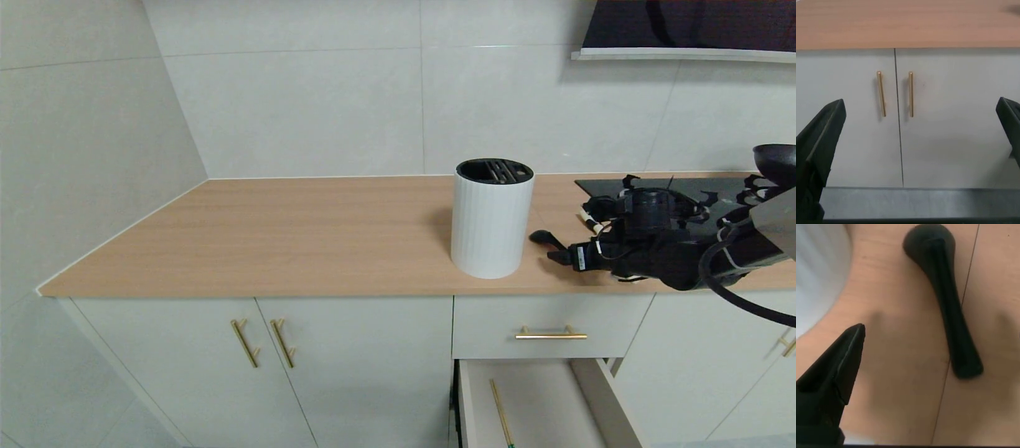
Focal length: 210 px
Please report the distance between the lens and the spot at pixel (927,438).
Looks like 16.4 cm.
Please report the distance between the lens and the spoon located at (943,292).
Looks like 17.8 cm.
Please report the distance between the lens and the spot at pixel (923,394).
Looks like 16.8 cm.
